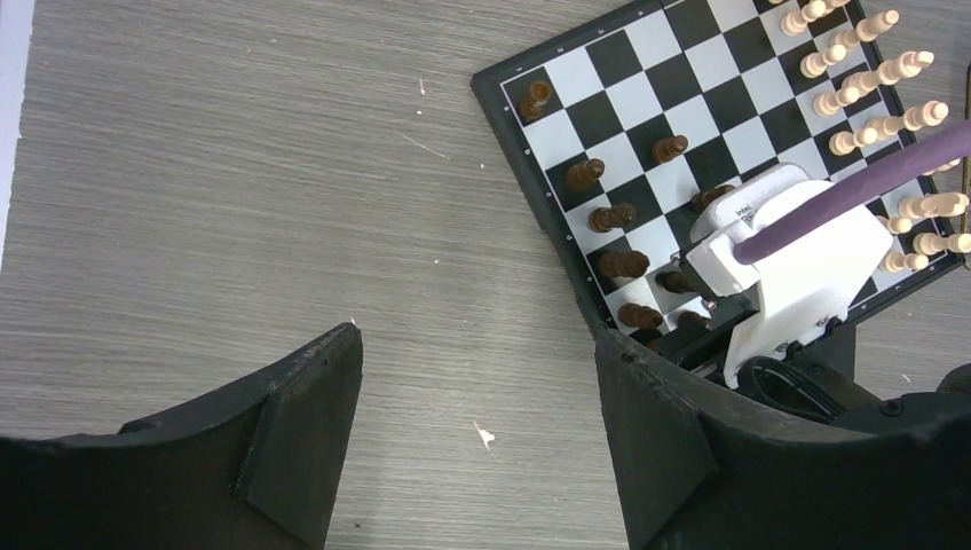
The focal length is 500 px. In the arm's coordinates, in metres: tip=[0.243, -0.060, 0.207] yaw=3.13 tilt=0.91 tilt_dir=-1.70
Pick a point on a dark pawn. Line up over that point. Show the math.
Dark pawn: at (608, 218)
Where the gripper would land: (440, 310)
Gap right in the image ≈ 0.102 m
Gap up in the image ≈ 0.059 m
Image right, in the arm's axes = (cos(yaw), sin(yaw)) = (cos(3.13), sin(3.13)) = (-1.000, 0.012)
Image up, in the arm's axes = (-sin(yaw), cos(yaw)) = (-0.012, -1.000)
Move = gap right × image right + gap up × image up = 0.102 × (-1.000, 0.012) + 0.059 × (-0.012, -1.000) = (-0.103, -0.058) m
New position = tip + move = (0.243, -0.060) + (-0.103, -0.058) = (0.140, -0.118) m
Length of the move = √((-0.103)² + (-0.058)²) = 0.118 m
Lined up to begin with (within 0.02 m)? 0.118 ≥ 0.02, so no
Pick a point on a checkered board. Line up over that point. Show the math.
Checkered board: at (676, 68)
Where the gripper would land: (440, 310)
Gap right in the image ≈ 0.161 m
Gap up in the image ≈ 0.168 m
Image right, in the arm's axes = (cos(yaw), sin(yaw)) = (cos(3.13), sin(3.13)) = (-1.000, 0.012)
Image up, in the arm's axes = (-sin(yaw), cos(yaw)) = (-0.012, -1.000)
Move = gap right × image right + gap up × image up = 0.161 × (-1.000, 0.012) + 0.168 × (-0.012, -1.000) = (-0.163, -0.166) m
New position = tip + move = (0.243, -0.060) + (-0.163, -0.166) = (0.080, -0.226) m
Length of the move = √((-0.163)² + (-0.166)²) = 0.233 m
Lined up to begin with (within 0.02 m)? 0.233 ≥ 0.02, so no
